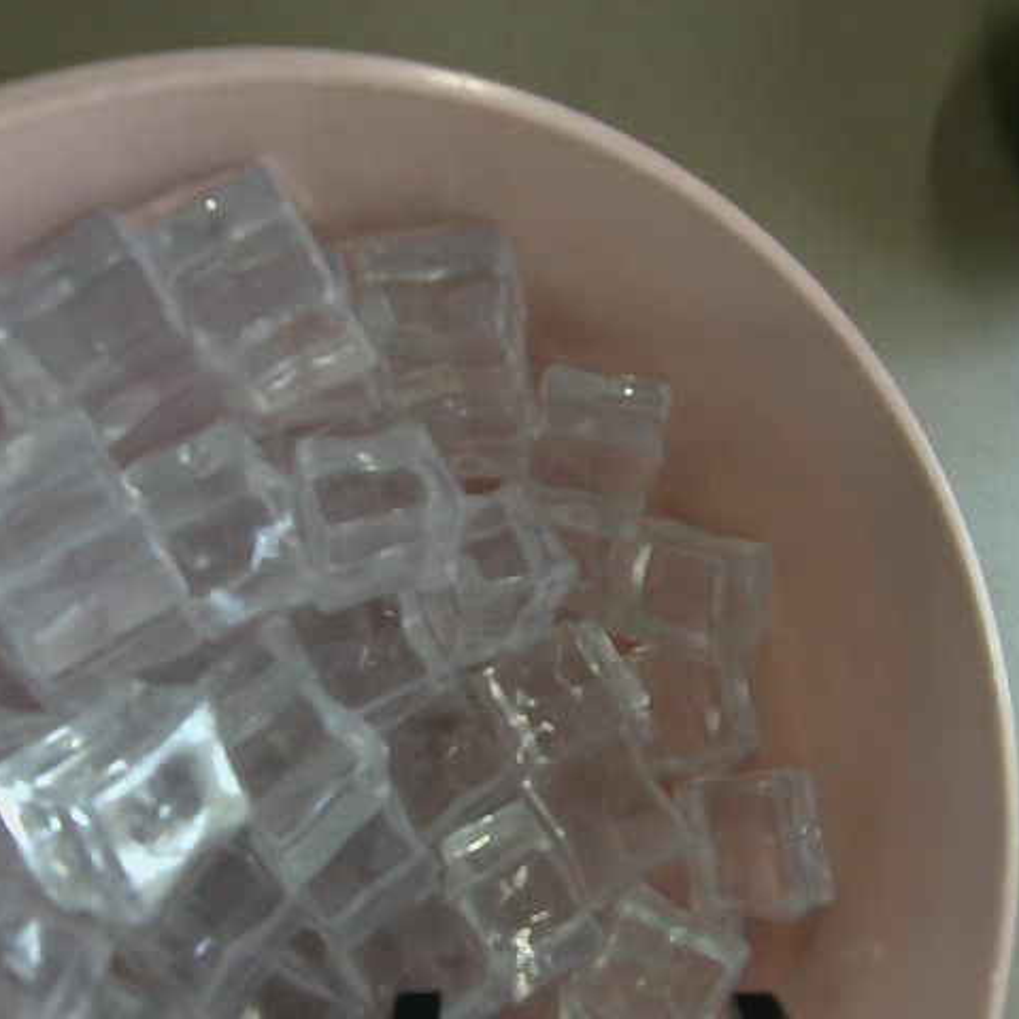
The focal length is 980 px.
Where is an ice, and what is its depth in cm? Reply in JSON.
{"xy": [109, 805], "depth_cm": 13.8}
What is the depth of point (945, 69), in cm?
30.0
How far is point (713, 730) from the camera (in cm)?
18.1
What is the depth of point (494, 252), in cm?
16.1
